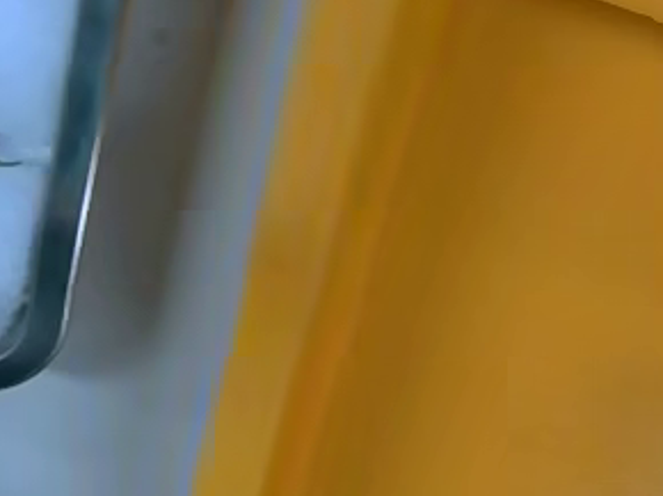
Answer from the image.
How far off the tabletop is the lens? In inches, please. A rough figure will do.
9 inches
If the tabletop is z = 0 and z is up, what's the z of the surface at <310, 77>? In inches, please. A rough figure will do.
3 inches
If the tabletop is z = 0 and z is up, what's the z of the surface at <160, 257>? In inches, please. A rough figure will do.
0 inches
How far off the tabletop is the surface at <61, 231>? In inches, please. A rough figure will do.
1 inch
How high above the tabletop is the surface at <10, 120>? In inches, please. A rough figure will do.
0 inches
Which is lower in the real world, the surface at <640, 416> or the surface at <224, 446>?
the surface at <640, 416>
